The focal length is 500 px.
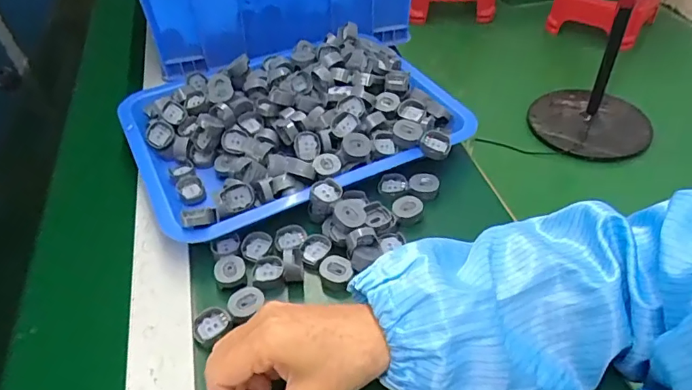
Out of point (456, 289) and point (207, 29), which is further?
point (207, 29)

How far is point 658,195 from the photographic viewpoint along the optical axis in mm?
1667

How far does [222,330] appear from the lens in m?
0.382

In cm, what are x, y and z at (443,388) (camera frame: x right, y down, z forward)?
(5.8, 11.5, 29.7)

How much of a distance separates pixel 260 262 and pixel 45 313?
184mm

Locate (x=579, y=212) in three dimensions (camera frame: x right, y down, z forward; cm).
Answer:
(17.4, 1.3, 37.3)

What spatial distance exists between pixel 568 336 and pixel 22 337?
41.6 cm

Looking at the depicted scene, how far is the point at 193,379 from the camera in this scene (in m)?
0.365

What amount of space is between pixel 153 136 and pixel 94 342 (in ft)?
0.686

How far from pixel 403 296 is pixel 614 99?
5.609 feet

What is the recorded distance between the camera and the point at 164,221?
16.95 inches

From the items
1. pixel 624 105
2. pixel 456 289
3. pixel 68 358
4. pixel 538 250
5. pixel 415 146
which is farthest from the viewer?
pixel 624 105

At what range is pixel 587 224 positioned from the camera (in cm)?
36.1

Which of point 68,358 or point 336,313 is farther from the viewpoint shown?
point 68,358

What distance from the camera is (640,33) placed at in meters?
1.959

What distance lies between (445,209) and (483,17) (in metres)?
2.000

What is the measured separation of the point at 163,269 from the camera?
0.434 meters

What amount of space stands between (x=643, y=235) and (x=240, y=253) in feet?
1.033

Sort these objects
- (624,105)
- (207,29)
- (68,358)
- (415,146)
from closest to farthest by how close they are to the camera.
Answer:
(68,358), (415,146), (207,29), (624,105)

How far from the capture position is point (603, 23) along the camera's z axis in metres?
2.225

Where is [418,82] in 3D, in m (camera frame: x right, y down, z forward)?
(0.083, -0.129, 0.574)

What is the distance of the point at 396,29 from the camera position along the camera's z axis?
2.256 feet

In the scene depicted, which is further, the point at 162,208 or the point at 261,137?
the point at 261,137
